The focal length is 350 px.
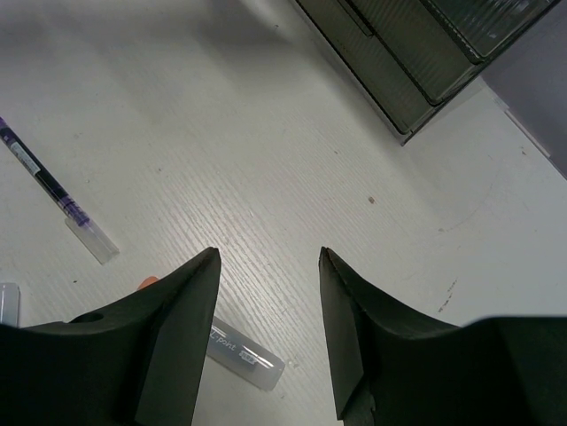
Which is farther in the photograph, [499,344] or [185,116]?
[185,116]

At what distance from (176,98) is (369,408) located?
300 mm

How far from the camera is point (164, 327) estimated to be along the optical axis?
3.17 inches

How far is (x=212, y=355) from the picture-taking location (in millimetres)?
243

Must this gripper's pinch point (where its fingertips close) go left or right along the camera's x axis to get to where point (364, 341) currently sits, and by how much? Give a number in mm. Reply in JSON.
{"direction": "right", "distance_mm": 23}

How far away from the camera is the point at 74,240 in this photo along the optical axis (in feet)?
0.827

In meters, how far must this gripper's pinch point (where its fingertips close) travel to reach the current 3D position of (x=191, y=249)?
0.137

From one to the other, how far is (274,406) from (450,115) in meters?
0.337

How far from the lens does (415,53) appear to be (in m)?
0.286

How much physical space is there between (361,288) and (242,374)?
0.583 ft

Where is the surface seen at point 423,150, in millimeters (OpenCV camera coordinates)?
(142, -69, 353)

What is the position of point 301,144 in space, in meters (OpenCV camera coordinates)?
(0.017, -0.069, 0.322)

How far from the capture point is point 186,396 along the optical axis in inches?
3.99

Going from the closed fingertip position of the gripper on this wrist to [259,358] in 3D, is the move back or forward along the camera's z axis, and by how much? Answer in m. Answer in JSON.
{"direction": "forward", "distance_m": 0.098}

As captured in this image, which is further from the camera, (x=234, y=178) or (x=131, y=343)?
(x=234, y=178)

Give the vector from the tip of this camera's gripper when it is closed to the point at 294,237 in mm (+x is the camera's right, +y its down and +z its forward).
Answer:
(15, -1, 142)

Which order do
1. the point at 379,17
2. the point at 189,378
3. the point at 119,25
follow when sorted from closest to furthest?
the point at 189,378 < the point at 379,17 < the point at 119,25

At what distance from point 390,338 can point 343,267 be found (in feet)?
0.216

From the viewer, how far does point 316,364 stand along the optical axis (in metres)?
0.263

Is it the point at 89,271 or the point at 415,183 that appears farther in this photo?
the point at 415,183

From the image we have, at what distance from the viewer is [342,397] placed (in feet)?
0.315

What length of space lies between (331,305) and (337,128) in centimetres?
25.3

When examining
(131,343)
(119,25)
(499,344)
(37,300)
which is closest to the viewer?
(499,344)

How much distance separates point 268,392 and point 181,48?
12.14 inches

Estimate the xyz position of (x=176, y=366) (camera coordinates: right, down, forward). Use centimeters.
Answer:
(-2.8, 3.9, 9.1)

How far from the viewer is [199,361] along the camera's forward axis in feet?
0.383

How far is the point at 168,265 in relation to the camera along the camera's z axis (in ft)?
0.858
